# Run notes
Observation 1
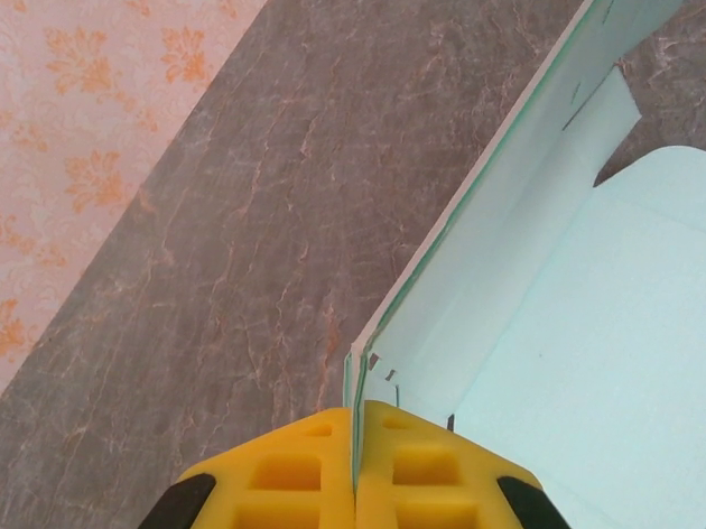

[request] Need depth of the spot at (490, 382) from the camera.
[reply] The camera's distance to the spot at (490, 382) comes out to 217 millimeters.
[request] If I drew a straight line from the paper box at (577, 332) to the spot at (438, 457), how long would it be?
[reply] The actual distance between the paper box at (577, 332) and the spot at (438, 457) is close to 169 millimeters.
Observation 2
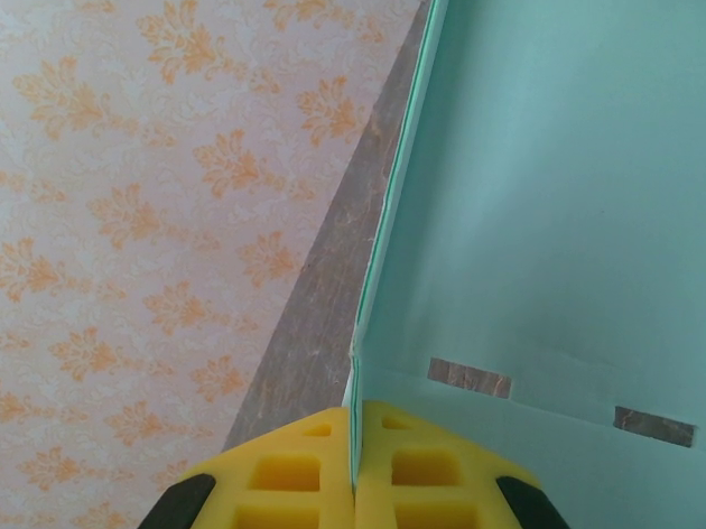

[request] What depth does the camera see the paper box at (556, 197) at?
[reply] The camera depth at the paper box at (556, 197) is 112 millimeters.
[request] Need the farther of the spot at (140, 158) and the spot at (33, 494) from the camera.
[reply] Ranking the spot at (140, 158) and the spot at (33, 494) by depth, the farther comes out as the spot at (33, 494).
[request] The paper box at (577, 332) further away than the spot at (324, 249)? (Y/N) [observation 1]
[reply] N
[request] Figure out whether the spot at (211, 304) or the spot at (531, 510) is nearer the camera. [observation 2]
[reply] Comparing how far the spot at (531, 510) and the spot at (211, 304) are from the camera, the nearer is the spot at (531, 510).
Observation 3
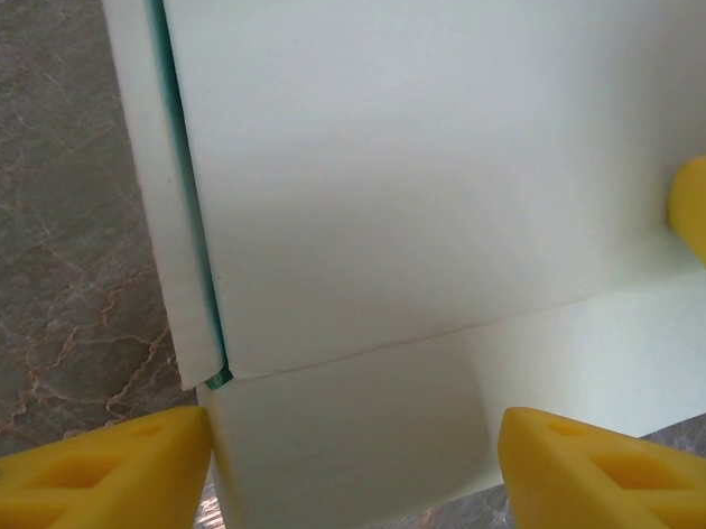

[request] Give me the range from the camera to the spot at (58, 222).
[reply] The spot at (58, 222) appears at a camera distance of 105 millimeters.
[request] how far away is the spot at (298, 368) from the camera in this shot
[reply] The picture puts the spot at (298, 368) at a depth of 85 millimeters.
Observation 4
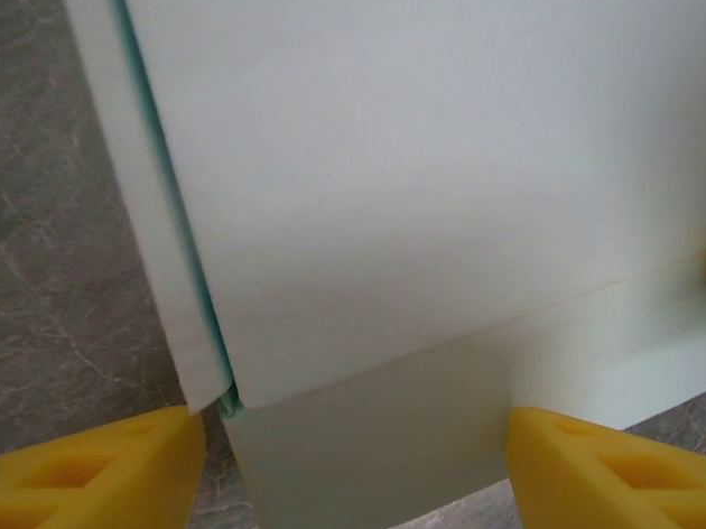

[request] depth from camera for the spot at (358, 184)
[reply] Seen from the camera, the spot at (358, 184) lies at a depth of 77 millimeters.
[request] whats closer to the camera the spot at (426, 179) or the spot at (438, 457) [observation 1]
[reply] Checking the spot at (426, 179) against the spot at (438, 457), the one with less depth is the spot at (438, 457).
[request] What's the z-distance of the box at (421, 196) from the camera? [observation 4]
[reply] The box at (421, 196) is at a depth of 80 millimeters.
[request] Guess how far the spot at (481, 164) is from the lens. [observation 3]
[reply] The z-distance from the camera to the spot at (481, 164) is 92 millimeters.
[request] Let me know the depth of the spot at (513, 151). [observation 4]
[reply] As far as I can tell, the spot at (513, 151) is 85 millimeters from the camera.
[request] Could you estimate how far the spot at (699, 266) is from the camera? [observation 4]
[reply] The spot at (699, 266) appears at a camera distance of 98 millimeters.
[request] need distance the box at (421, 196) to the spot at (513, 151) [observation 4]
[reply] The box at (421, 196) and the spot at (513, 151) sit about 21 millimeters from each other.
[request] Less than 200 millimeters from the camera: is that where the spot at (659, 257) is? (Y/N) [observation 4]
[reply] Y
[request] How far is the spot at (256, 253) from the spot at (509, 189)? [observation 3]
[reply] distance from the spot at (256, 253) to the spot at (509, 189) is roughly 55 millimeters
